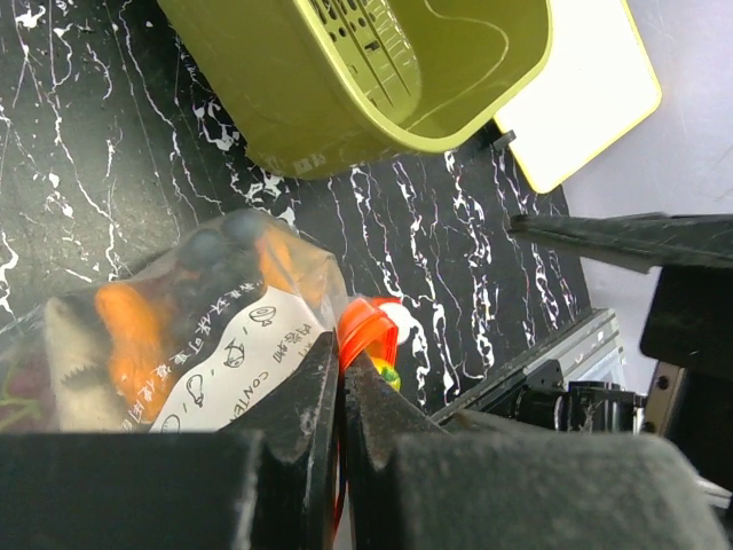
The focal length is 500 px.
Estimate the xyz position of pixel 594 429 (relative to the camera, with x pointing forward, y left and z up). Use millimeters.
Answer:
(525, -240, -162)

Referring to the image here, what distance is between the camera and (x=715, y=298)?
0.191m

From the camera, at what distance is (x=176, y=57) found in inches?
15.25

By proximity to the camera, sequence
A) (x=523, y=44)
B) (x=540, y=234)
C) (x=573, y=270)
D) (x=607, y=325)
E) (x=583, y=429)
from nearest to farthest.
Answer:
(x=540, y=234) → (x=523, y=44) → (x=583, y=429) → (x=573, y=270) → (x=607, y=325)

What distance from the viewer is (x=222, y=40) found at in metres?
0.331

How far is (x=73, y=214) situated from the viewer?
1.079 feet

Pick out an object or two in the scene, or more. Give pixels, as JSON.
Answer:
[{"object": "white label", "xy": [236, 354]}]

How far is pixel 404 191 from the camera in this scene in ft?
1.770

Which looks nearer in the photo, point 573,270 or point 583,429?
point 583,429

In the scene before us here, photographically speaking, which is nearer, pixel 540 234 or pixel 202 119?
pixel 540 234

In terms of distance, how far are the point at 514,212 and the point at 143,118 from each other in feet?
1.560

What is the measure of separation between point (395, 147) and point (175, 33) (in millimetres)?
221

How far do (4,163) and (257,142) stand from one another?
0.171 m

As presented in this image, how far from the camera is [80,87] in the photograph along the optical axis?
34.0 cm

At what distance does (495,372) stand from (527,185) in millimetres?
268

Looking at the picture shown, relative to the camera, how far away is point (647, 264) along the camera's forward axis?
173mm

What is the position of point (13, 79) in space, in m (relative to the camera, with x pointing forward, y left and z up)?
(0.313, 0.232, 0.128)

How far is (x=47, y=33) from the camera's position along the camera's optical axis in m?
0.329
